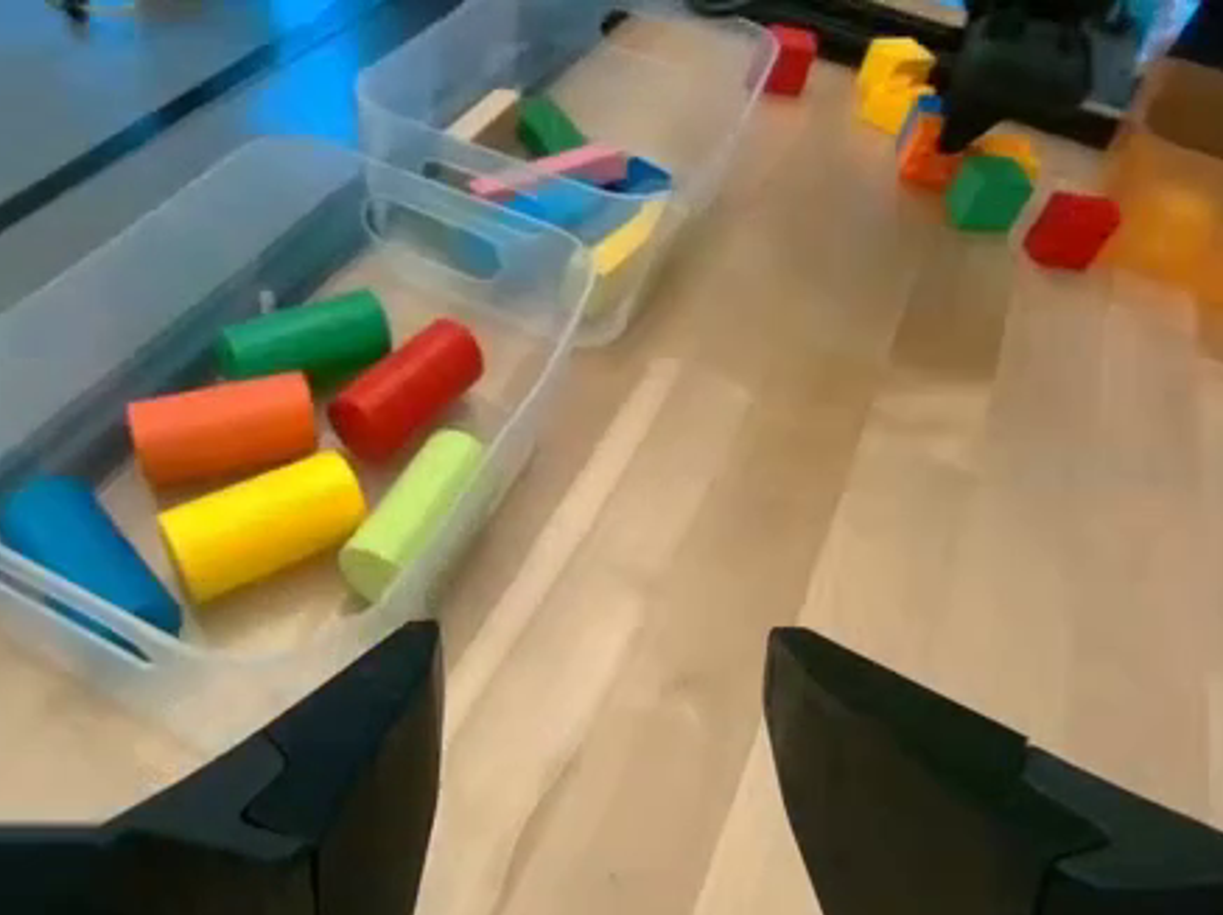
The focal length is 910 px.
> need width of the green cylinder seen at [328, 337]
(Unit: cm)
Approximately 2.6 cm
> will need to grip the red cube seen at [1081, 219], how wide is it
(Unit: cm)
Approximately 3.5 cm
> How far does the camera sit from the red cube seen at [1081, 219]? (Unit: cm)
Approximately 47.1 cm
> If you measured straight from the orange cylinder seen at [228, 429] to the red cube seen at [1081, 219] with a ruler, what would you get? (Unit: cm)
Approximately 44.7 cm
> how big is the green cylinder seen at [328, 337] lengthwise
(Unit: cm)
Approximately 6.5 cm
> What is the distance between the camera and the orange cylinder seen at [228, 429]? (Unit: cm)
Approximately 31.1 cm
